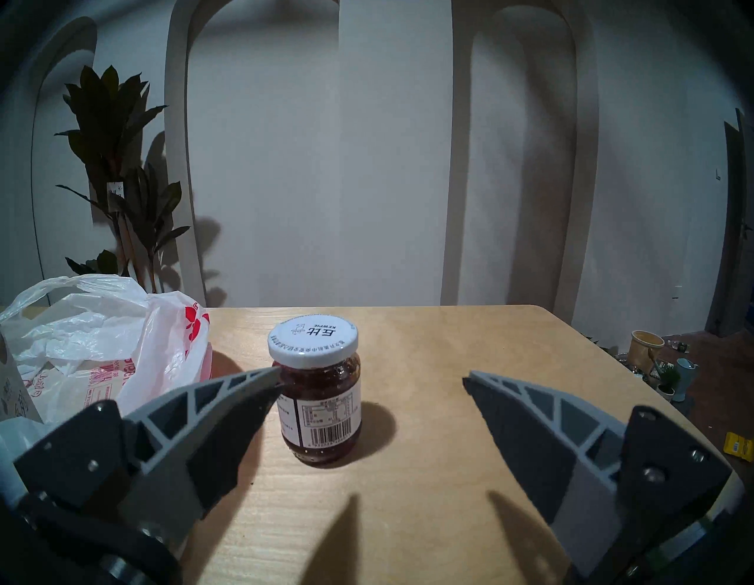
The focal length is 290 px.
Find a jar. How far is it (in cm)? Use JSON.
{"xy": [312, 348], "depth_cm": 15.8}
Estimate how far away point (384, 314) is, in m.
0.427
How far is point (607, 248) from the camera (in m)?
1.392
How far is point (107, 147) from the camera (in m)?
0.951
